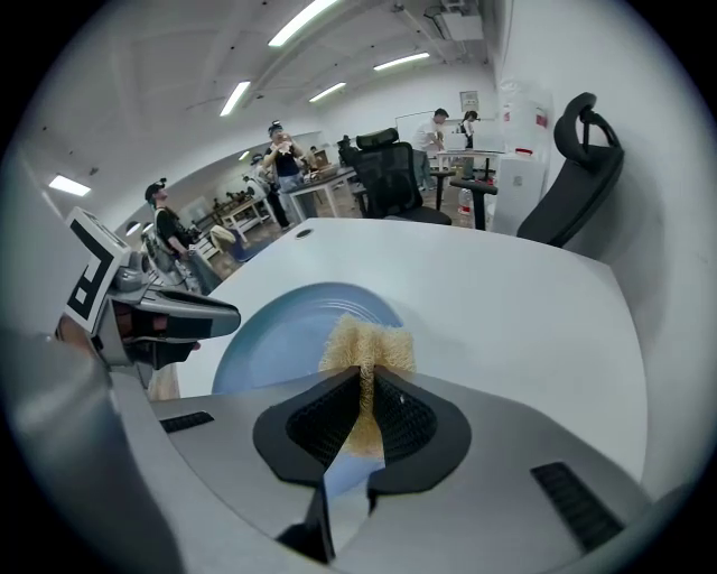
Measured from the camera, the yellow sponge at pixel <366, 339> is 13 cm away.
Along the camera's viewing axis, the point at <371, 436> is 10 cm out.
The point at <389, 182> appears at a camera distance of 125 cm.
The point at <434, 225> has a depth from the camera of 37 cm.
